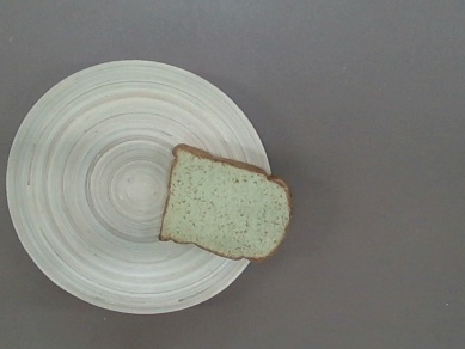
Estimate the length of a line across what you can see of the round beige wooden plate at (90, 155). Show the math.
Physical span ~ 30.5 cm
Opposite edges: (105, 308), (162, 63)
Span in the image = sqrt((162 - 105)**2 + (308 - 63)**2) = 252 px
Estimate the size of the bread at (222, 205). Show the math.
Physical span ~ 14.0 cm
Opposite edges: (168, 191), (288, 223)
Span in the image = sqrt((288 - 168)**2 + (223 - 191)**2) = 124 px
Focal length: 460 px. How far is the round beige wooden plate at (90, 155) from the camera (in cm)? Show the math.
Depth = focal length * physical span / span in the image = 460 * 30.5 / 252 = 55.7 cm
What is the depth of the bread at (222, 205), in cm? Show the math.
Depth = focal length * physical span / span in the image = 460 * 14.0 / 124 = 51.9 cm
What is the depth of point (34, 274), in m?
0.603
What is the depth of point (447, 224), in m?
0.580
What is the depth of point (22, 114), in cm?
53.4
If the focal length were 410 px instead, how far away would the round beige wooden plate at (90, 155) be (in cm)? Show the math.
Depth = focal length * physical span / span in the image = 410 * 30.5 / 252 = 49.6 cm
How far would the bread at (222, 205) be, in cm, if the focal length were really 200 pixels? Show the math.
Depth = focal length * physical span / span in the image = 200 * 14.0 / 124 = 22.6 cm
